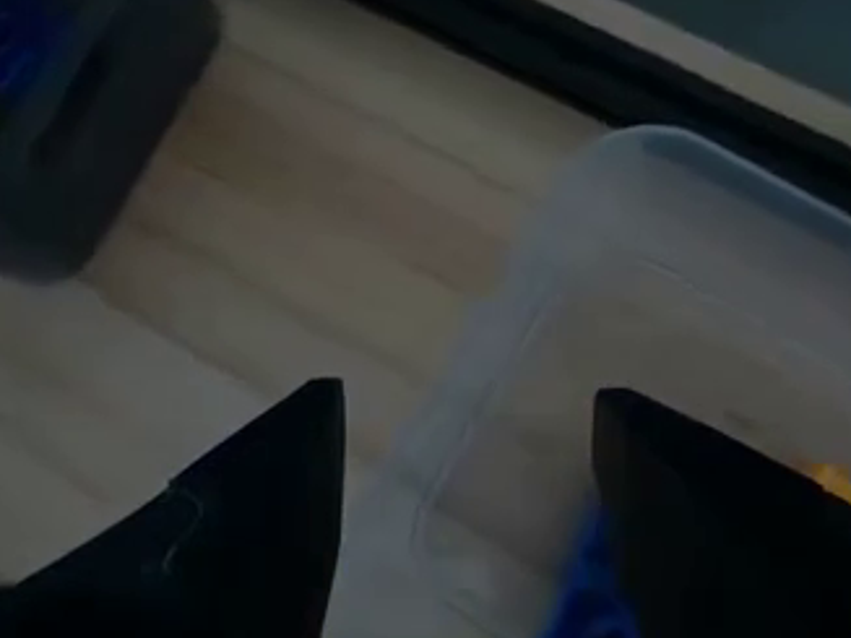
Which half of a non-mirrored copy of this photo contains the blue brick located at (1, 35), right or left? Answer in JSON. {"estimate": "left"}
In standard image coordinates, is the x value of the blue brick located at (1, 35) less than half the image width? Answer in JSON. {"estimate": "yes"}
